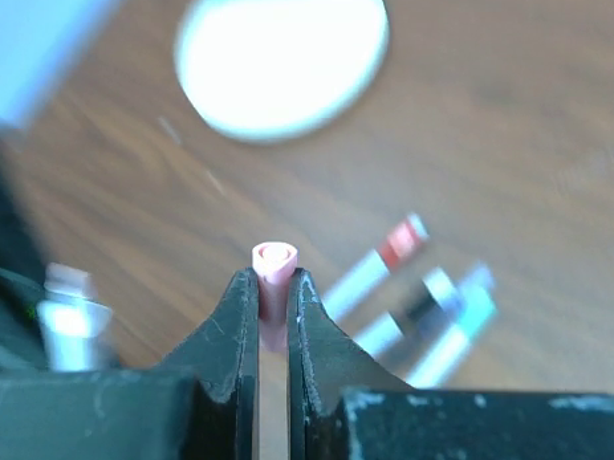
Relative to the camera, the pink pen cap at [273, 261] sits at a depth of 13.5 cm.
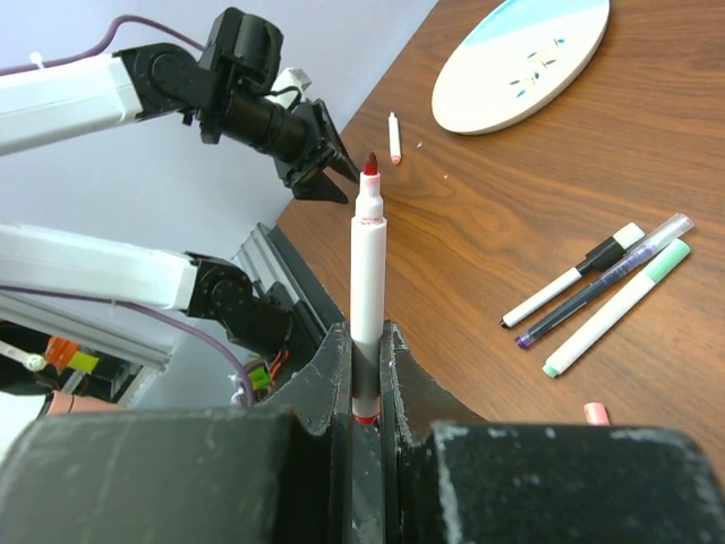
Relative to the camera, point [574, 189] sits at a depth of 37.0 cm.
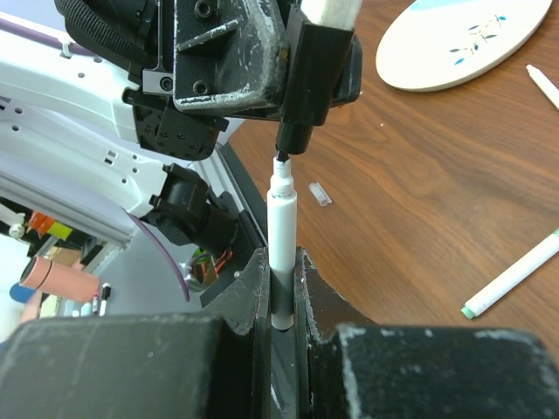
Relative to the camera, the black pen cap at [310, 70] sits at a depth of 7.5 cm.
